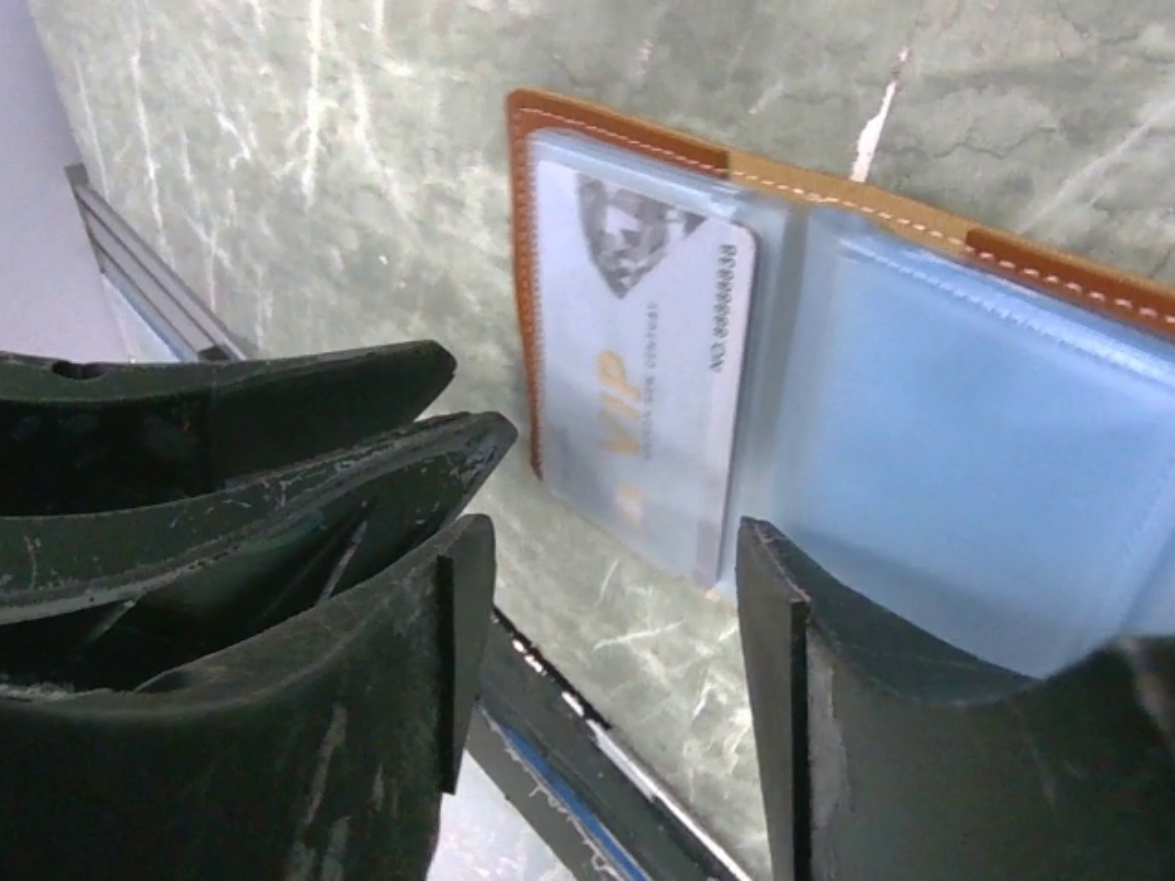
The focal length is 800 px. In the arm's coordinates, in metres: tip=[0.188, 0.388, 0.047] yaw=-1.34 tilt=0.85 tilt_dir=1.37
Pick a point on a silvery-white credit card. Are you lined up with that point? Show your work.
Silvery-white credit card: pixel (645, 256)
Where the gripper would land, going straight down: (707, 482)
Error right in the picture: about -0.016 m
Error up in the picture: about 0.045 m
Picture right, in the arm's axes = (cos(yaw), sin(yaw)) = (cos(-1.34), sin(-1.34)) = (0.229, -0.973)
Picture up, in the arm's axes = (-sin(yaw), cos(yaw)) = (0.973, 0.229)
Move = error right * picture right + error up * picture up = -0.016 * (0.229, -0.973) + 0.045 * (0.973, 0.229) = (0.040, 0.026) m
Goal = tip + move = (0.188, 0.388) + (0.040, 0.026) = (0.228, 0.414) m
Distance to move = sqrt(0.040^2 + 0.026^2) = 0.048 m
Lined up (within 0.02 m)? 0.048 >= 0.02, so no
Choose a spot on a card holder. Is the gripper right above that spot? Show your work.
Card holder: pixel (1040, 384)
Where the gripper would land, going straight down: (707, 482)
Error right in the picture: about 0.059 m
Error up in the picture: about 0.046 m
Picture right, in the arm's axes = (cos(yaw), sin(yaw)) = (cos(-1.34), sin(-1.34)) = (0.229, -0.973)
Picture up, in the arm's axes = (-sin(yaw), cos(yaw)) = (0.973, 0.229)
Move = error right * picture right + error up * picture up = 0.059 * (0.229, -0.973) + 0.046 * (0.973, 0.229) = (0.058, -0.047) m
Goal = tip + move = (0.188, 0.388) + (0.058, -0.047) = (0.246, 0.341) m
Distance to move = sqrt(0.058^2 + (-0.047)^2) = 0.075 m
Lined up (within 0.02 m)? 0.075 >= 0.02, so no
